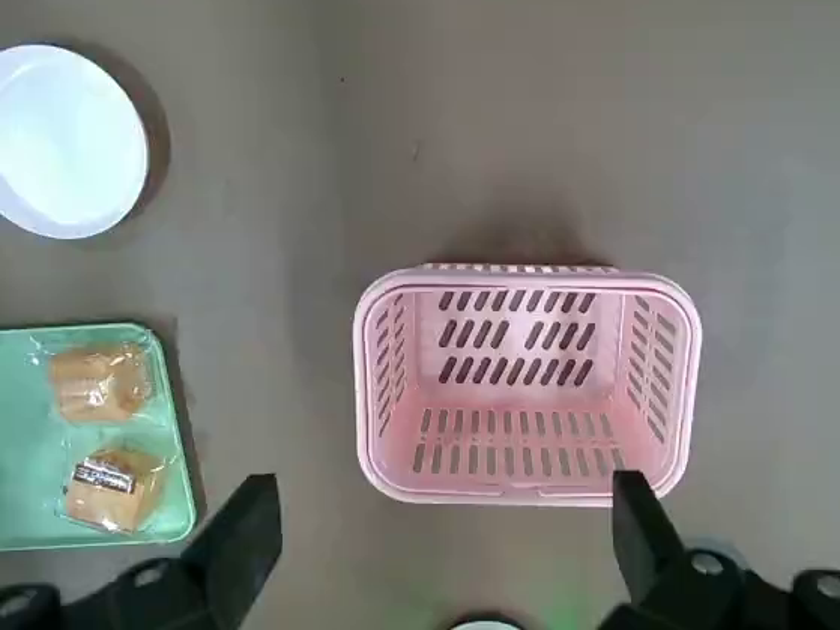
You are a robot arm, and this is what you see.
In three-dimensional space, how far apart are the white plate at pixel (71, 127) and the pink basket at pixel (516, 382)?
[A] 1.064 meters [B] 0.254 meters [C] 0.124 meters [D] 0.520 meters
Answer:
[D]
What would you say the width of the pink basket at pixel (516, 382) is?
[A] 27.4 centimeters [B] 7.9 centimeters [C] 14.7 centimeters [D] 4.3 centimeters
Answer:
[A]
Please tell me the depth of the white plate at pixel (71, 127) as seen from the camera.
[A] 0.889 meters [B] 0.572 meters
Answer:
[B]
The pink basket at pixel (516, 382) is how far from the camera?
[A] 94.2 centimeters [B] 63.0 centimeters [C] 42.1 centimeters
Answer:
[B]
